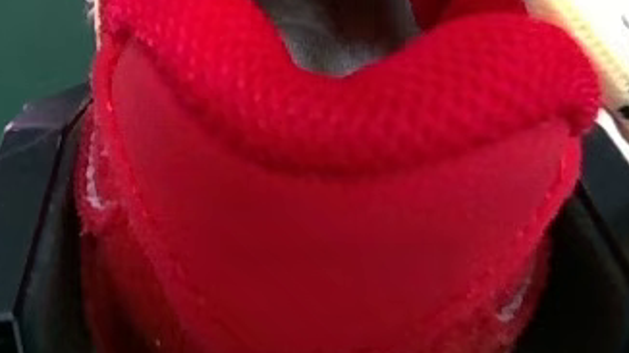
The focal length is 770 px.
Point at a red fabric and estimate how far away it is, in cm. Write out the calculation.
Position in the image: (307, 242)
Edge pixels: (101, 45), (597, 91)
Size in pixels = sqrt((597 - 101)**2 + (91 - 45)**2) = 498 px
Actual size ~ 3.9 cm
Distance = focal length * actual size / size in pixels = 770 * 3.9 / 498 = 6.0 cm
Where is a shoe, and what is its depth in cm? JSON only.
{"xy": [338, 120], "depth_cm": 5.5}
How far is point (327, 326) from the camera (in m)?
0.063
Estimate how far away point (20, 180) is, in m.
0.074
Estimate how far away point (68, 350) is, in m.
0.072
